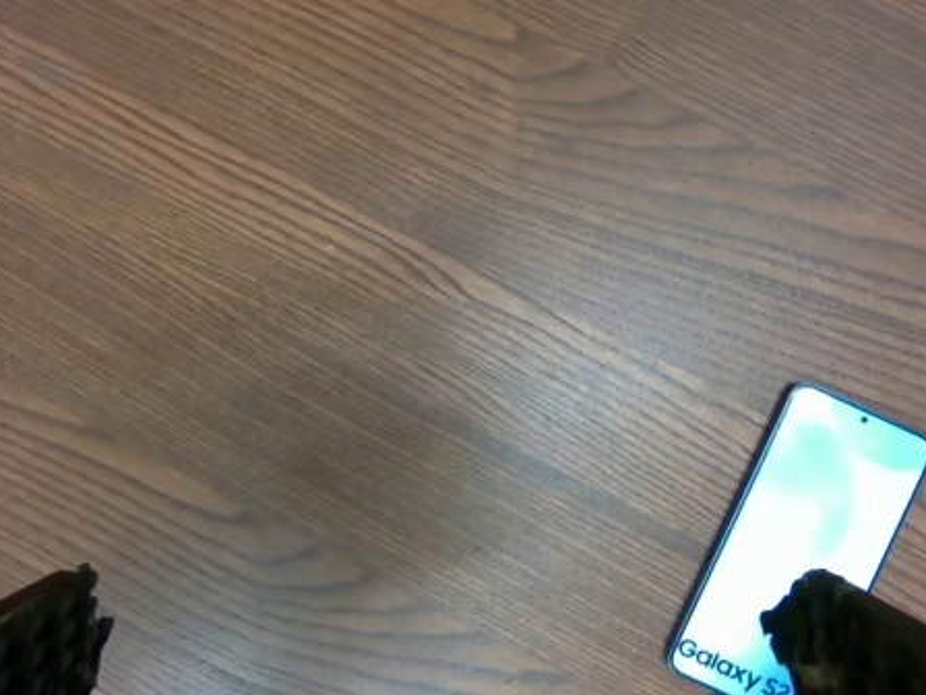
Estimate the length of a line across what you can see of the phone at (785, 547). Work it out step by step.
True span ≈ 7.5 cm
Edge pixels: (730, 521), (870, 587)
Span in the image = √((870 - 730)² + (587 - 521)²) = 155 px
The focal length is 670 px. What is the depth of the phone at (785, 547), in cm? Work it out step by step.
Depth = focal length × true span / span in the image = 670 × 7.5 / 155 = 32.4 cm
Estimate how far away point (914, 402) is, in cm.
33.4
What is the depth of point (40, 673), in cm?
7.9
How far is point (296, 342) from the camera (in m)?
0.34
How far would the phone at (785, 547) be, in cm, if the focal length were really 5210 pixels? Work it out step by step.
Depth = focal length × true span / span in the image = 5210 × 7.5 / 155 = 252.1 cm
